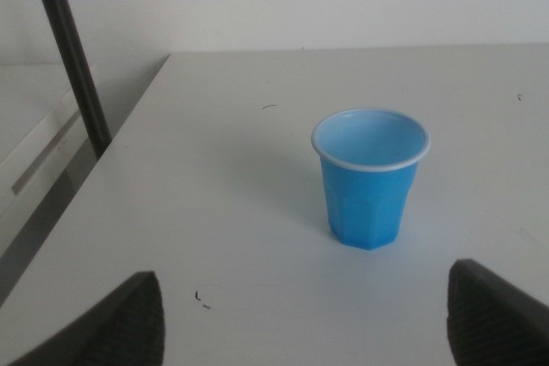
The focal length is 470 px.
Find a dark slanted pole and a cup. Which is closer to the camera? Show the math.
Dark slanted pole: at (78, 69), depth ≈ 42.5 cm
Cup: at (369, 179), depth ≈ 28.2 cm
Comparison: 28.2 < 42.5
Answer: cup
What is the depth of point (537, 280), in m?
0.300
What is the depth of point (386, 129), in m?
0.328
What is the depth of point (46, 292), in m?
0.311
